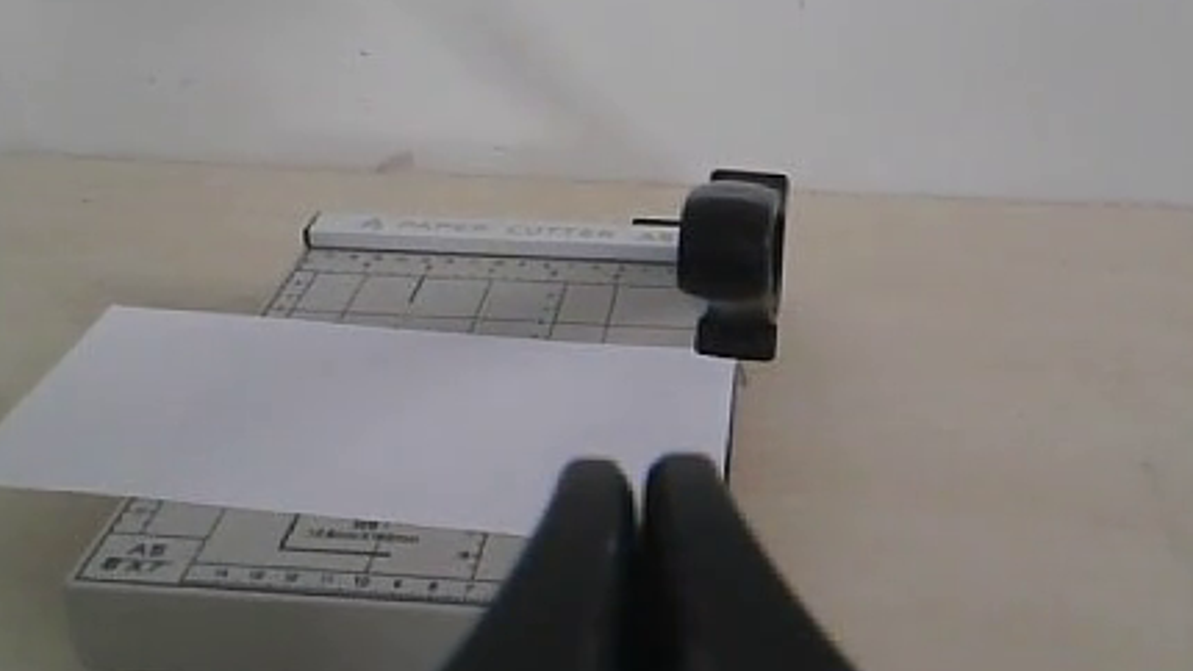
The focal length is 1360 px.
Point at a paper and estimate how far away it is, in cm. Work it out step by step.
Pixel: (423, 428)
Endpoints: (27, 398), (724, 450)
Size in the image = sqrt((724 - 27)^2 + (450 - 398)^2) = 699 px
Real size: about 24.1 cm
Depth = focal length * real size / size in the image = 1360 * 24.1 / 699 = 46.9 cm
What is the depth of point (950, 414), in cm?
52.2
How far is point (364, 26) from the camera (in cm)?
69.0
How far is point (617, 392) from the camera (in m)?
0.470
